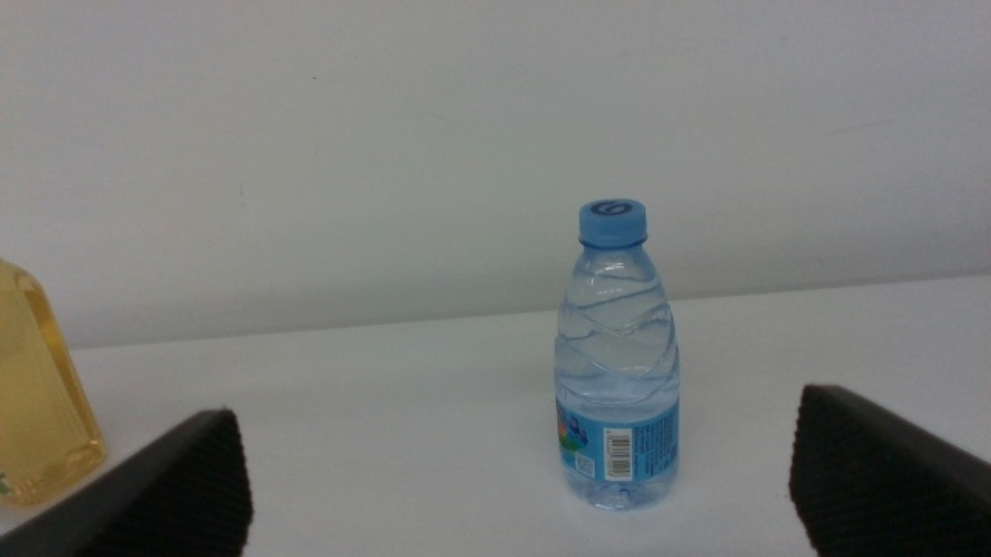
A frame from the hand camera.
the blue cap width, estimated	2.9cm
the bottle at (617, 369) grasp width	5.9cm
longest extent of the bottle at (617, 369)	16.2cm
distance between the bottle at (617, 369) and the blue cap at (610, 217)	7.3cm
